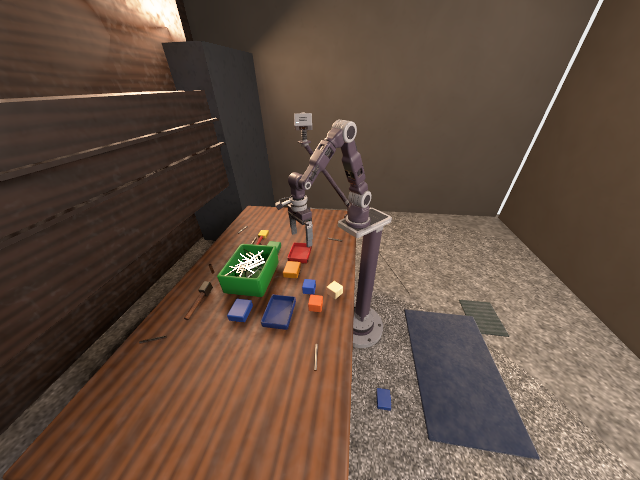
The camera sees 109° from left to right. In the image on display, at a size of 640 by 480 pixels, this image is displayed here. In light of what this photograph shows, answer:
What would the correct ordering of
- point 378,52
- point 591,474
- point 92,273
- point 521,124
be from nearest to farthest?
point 92,273, point 591,474, point 378,52, point 521,124

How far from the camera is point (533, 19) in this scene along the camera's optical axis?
2048mm

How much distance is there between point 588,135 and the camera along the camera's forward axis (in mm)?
1964

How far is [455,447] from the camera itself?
1.18 m

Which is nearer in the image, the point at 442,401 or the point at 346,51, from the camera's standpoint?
the point at 442,401

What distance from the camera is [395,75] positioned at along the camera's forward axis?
2418mm

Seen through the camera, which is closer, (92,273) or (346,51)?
(92,273)

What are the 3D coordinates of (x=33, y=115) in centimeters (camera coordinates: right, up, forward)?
(-92.8, 40.3, 73.5)

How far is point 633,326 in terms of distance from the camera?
5.155 feet

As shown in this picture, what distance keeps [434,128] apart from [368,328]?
2.39 m

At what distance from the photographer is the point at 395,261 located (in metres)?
2.40

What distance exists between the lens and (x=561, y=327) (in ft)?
5.68

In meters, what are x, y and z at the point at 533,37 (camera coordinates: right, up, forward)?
(1.987, 1.884, 2.111)

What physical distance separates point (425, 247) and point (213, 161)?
2293 millimetres

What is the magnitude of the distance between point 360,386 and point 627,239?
2183 millimetres

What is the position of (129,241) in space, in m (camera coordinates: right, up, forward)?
(-0.909, -0.007, 1.082)

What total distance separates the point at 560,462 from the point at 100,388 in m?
2.09

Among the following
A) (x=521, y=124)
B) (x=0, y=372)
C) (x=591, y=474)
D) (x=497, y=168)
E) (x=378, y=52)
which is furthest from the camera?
(x=497, y=168)

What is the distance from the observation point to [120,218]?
1033mm

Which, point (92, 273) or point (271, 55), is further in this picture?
point (271, 55)

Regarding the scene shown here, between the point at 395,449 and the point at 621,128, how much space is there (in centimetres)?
276.3

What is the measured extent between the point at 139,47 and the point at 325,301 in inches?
83.04

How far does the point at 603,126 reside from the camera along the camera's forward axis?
6.066 ft
